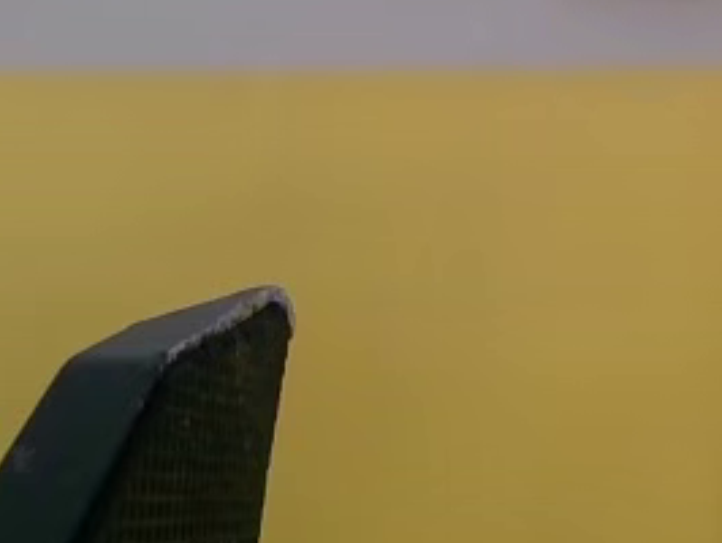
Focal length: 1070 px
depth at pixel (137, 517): 7cm.
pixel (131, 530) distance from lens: 7cm.
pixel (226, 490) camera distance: 9cm.
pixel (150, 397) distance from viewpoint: 7cm.
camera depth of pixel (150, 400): 7cm.
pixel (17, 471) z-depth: 7cm.
